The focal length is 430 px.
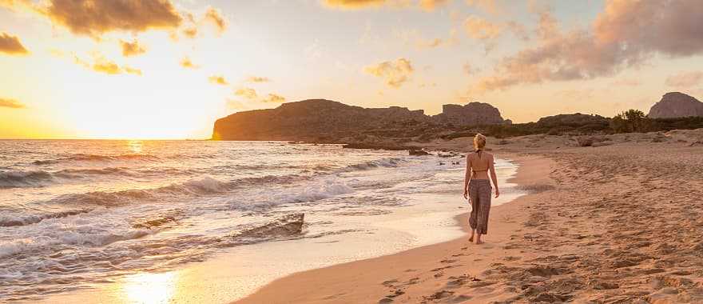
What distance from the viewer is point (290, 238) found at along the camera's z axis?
10016 millimetres

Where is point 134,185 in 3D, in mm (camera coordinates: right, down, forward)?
(-11763, 1798, 23156)

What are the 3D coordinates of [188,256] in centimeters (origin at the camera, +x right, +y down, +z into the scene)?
(-327, 209, 854)

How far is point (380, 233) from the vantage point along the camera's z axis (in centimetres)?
1032

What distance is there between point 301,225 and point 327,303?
576cm

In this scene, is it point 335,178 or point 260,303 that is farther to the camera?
point 335,178

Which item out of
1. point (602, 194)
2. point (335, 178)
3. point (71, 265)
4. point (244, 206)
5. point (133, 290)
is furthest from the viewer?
point (335, 178)

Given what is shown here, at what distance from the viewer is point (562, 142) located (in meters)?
64.1

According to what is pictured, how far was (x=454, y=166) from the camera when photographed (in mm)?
36969

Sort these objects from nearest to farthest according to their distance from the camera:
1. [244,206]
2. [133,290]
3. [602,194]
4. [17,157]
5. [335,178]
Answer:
[133,290]
[602,194]
[244,206]
[335,178]
[17,157]

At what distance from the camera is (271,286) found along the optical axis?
6383 millimetres

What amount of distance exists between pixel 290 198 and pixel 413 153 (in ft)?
145

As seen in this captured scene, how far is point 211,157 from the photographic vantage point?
54969 mm

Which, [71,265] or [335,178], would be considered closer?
[71,265]

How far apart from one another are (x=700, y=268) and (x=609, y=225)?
3817mm

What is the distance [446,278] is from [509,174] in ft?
75.0

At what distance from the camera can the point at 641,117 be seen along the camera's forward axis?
77.9 m

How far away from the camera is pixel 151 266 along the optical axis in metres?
7.87

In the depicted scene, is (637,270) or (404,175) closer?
(637,270)

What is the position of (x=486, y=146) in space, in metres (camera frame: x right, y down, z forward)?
(23.51, -0.90, 74.12)

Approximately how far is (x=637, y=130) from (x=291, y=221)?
268ft

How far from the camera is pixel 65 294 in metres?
6.38

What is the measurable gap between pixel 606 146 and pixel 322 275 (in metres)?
52.0
